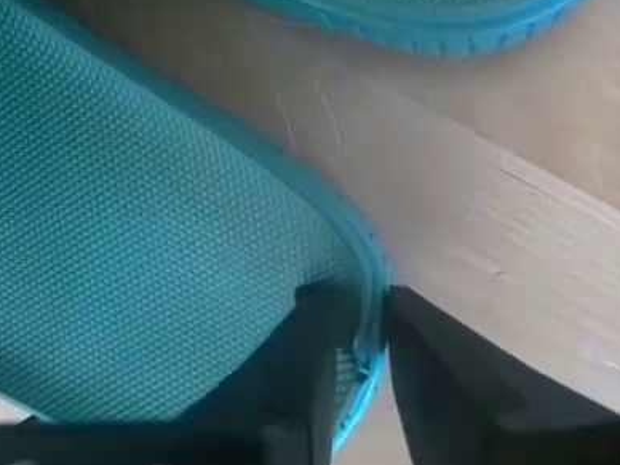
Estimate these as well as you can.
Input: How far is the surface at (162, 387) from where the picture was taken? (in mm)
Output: 132 millimetres
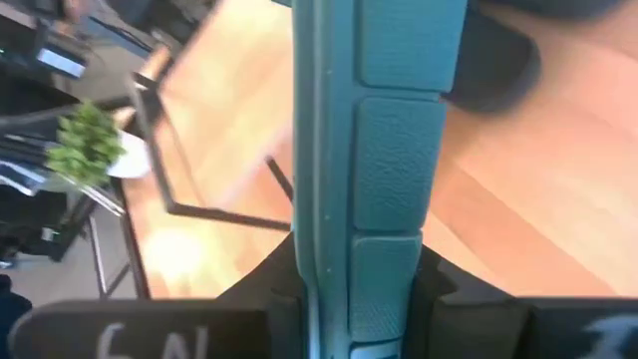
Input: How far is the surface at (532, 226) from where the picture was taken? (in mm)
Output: 257 millimetres
